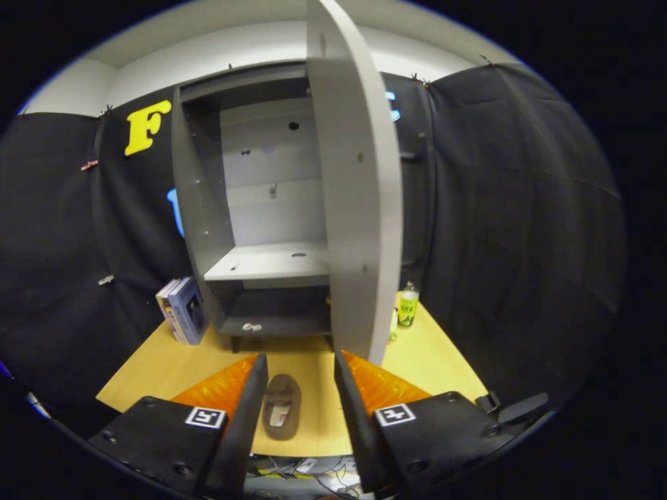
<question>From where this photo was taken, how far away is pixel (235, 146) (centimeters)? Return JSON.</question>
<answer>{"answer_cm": 65.3}</answer>
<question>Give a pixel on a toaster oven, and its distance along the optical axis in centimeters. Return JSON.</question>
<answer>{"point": null, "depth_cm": null}</answer>
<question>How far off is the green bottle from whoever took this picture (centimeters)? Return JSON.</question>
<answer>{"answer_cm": 71.3}</answer>
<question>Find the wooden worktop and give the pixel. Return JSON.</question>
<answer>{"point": [164, 368]}</answer>
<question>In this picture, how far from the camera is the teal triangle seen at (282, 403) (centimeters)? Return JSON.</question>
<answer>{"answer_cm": null}</answer>
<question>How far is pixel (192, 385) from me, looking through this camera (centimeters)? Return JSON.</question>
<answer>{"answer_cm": 44.2}</answer>
